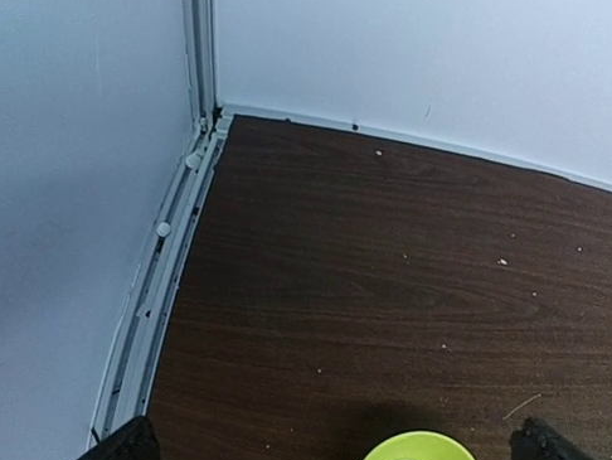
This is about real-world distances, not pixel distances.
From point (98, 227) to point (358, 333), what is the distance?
0.857 ft

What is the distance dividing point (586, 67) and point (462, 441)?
48.1cm

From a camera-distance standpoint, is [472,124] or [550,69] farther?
[472,124]

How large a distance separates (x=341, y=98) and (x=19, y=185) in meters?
0.433

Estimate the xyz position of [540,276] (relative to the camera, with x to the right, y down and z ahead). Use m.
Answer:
(0.287, 0.058, 0.463)

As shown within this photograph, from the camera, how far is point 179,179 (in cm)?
50.6

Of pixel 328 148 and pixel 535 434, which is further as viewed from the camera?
pixel 328 148

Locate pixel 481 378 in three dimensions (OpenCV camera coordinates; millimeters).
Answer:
(177, 152, 386)

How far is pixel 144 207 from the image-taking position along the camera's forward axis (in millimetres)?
436

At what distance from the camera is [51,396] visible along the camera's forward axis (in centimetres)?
27.5

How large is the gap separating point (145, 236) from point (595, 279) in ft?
1.853

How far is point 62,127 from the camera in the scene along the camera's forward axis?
259 mm

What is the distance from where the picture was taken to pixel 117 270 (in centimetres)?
38.9

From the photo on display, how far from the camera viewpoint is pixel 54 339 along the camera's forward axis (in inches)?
11.11

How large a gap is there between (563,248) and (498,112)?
8.19 inches

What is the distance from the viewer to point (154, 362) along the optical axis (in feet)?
1.203

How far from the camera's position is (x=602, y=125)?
50.7 centimetres

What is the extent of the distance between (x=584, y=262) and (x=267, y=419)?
1.468 feet

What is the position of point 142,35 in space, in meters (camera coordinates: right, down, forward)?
(-0.154, -0.179, 0.347)

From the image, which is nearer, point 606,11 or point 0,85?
point 0,85

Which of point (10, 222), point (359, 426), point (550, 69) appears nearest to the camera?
point (10, 222)

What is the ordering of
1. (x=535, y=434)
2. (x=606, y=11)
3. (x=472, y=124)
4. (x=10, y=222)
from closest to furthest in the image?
(x=535, y=434) → (x=10, y=222) → (x=606, y=11) → (x=472, y=124)

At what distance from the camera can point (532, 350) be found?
1.335 ft
